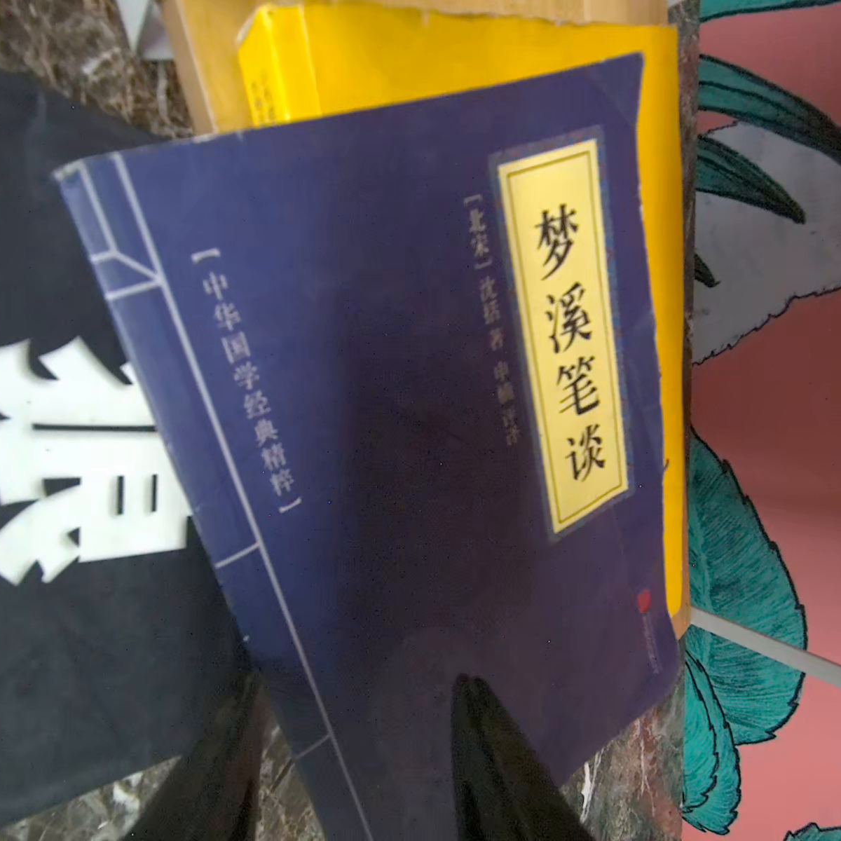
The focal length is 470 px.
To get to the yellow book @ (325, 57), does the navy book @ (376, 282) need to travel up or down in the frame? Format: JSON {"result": "up"}
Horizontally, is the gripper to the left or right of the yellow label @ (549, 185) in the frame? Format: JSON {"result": "left"}
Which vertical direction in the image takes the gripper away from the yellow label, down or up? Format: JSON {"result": "down"}
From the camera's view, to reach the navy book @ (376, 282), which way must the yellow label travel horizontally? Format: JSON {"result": "left"}
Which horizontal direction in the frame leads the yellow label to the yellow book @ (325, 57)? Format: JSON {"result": "left"}
